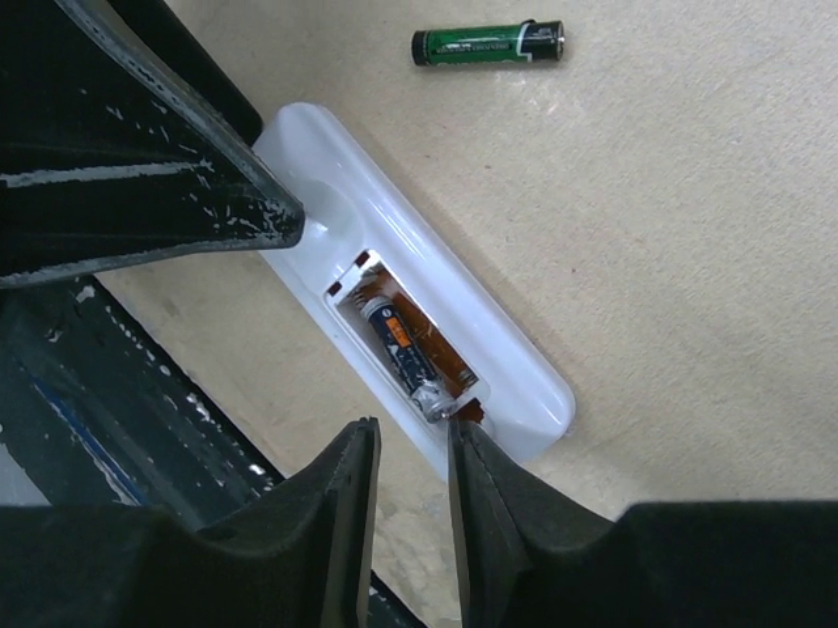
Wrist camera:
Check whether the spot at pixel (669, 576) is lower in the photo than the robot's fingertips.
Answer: Yes.
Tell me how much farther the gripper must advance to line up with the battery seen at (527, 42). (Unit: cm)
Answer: Approximately 8 centimeters.
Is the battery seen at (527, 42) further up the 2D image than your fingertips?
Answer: Yes.
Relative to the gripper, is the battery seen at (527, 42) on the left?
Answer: No.
